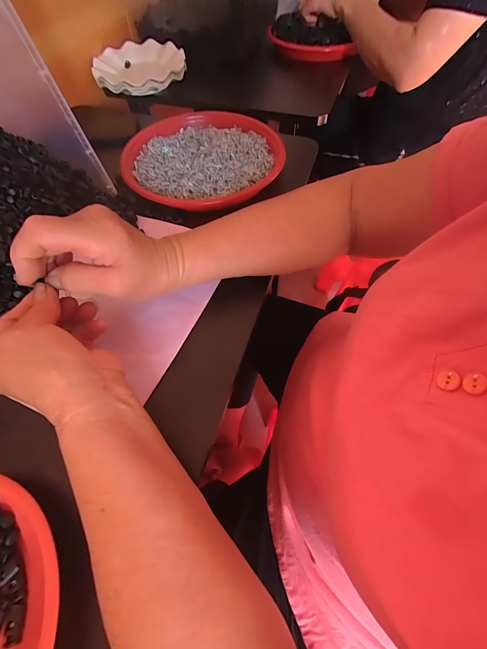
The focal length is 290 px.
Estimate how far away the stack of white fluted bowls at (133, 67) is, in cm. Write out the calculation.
Edges: (92, 74), (186, 63)
Real size ≈ 19.4 cm
Size in pixels = √((186 − 92)² + (74 − 63)²) = 95 px
Depth = focal length × real size ÷ size in pixels = 290 × 19.4 ÷ 95 = 59.2 cm
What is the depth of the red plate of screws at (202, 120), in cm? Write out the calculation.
Edges: (120, 161), (285, 161)
Real size ≈ 25.1 cm
Size in pixels = 285 − 120 = 165 px
Depth = focal length × real size ÷ size in pixels = 290 × 25.1 ÷ 165 = 44.1 cm
